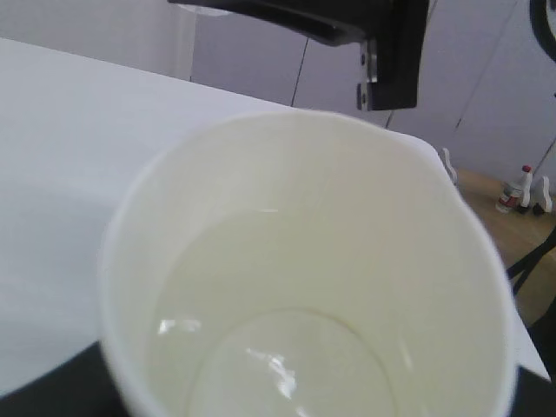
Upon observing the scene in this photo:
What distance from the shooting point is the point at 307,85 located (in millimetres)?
1565

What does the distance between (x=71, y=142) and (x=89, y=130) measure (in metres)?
0.026

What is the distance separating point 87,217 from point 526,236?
1880 millimetres

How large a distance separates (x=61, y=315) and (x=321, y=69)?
143.4cm

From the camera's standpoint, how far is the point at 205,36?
4.809ft

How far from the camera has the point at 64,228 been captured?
259 mm

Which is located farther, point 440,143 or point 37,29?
point 440,143

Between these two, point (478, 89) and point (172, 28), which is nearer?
point (172, 28)

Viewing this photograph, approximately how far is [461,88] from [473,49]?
0.153 metres

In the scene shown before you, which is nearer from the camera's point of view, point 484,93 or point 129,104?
point 129,104

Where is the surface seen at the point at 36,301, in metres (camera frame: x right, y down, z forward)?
(-0.118, 0.052, 0.211)

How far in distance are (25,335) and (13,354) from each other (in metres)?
0.010

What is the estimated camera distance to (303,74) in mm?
1537

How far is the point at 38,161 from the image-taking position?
1.007ft

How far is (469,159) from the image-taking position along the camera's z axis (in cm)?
191.5

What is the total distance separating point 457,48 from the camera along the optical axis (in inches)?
63.43

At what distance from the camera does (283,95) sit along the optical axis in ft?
5.216

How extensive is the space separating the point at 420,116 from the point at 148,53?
112.9 centimetres

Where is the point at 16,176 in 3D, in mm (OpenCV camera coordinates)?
(-173, -12, 286)

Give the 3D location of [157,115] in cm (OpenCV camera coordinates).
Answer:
(-11.5, -7.6, 41.1)

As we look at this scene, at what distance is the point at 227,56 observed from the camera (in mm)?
1504

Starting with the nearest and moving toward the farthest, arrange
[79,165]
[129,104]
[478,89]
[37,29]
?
[79,165] → [129,104] → [37,29] → [478,89]

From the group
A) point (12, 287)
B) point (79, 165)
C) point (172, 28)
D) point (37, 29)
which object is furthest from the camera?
point (172, 28)
